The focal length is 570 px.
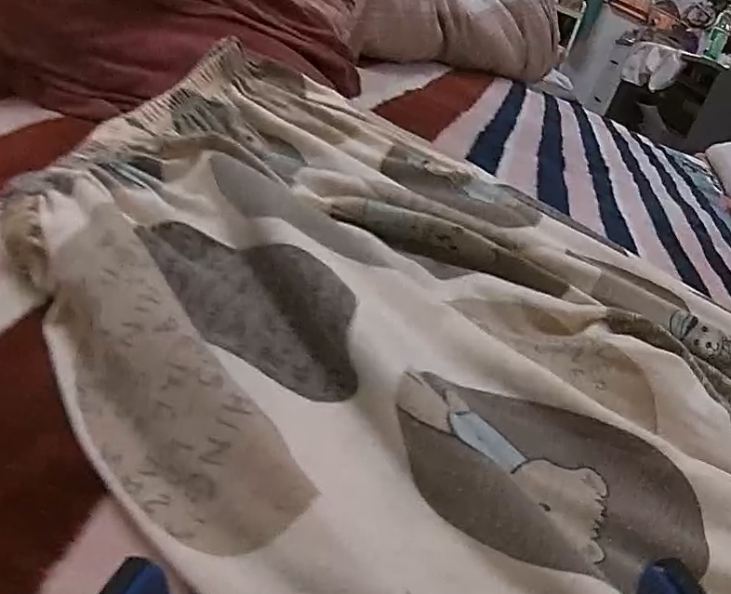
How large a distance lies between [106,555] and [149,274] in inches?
3.58

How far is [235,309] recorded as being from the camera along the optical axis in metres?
0.192

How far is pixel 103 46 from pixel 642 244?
466mm

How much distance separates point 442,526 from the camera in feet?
0.448

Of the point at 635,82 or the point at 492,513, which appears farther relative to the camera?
the point at 635,82

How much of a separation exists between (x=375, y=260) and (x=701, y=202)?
0.774 m

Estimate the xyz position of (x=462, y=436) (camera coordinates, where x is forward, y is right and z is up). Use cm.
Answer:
(16.4, 2.9, -4.1)

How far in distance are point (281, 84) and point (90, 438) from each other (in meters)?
0.293

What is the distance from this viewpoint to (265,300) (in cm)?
19.8

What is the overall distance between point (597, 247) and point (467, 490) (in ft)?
0.891

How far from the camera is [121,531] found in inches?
4.74

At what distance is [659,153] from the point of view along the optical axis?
3.494 ft

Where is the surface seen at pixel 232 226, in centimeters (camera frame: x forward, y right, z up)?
(22.4, -5.3, 2.9)

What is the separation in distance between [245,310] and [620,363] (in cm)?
15.6

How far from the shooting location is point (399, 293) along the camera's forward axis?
8.28 inches

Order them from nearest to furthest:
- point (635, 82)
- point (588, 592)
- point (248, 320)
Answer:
point (588, 592)
point (248, 320)
point (635, 82)

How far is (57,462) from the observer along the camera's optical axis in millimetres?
130

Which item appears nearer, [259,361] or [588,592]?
[588,592]

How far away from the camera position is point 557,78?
196.9 centimetres

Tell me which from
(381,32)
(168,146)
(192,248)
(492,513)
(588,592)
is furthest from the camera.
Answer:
(381,32)

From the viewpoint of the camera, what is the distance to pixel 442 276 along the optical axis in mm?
256

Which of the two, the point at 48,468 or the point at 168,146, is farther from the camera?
the point at 168,146

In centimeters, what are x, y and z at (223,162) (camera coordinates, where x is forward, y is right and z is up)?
(25.6, -6.6, 6.4)
